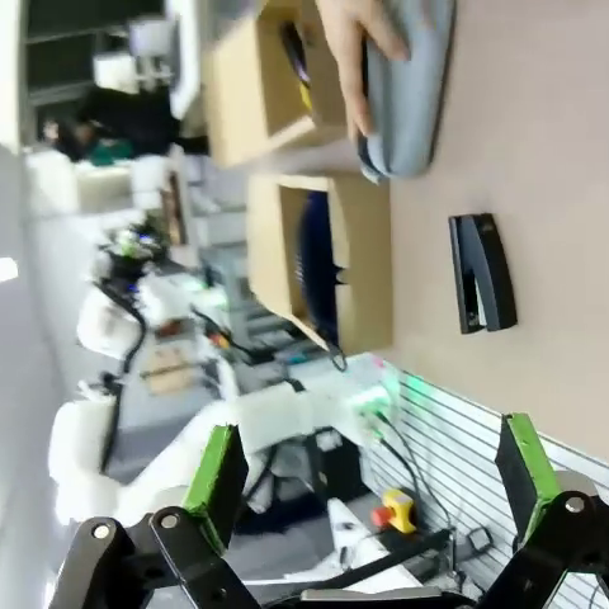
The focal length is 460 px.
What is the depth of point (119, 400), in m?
0.938
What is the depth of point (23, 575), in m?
2.270
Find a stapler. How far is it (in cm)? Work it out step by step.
Location: (482, 272)
Opposite edges: (476, 213), (489, 331)
Size in the image = sqrt((489 - 476)^2 + (331 - 213)^2) = 119 px
Actual size: about 11.4 cm
Distance = focal length * actual size / size in the image = 460 * 11.4 / 119 = 44.1 cm
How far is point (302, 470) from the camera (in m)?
2.853
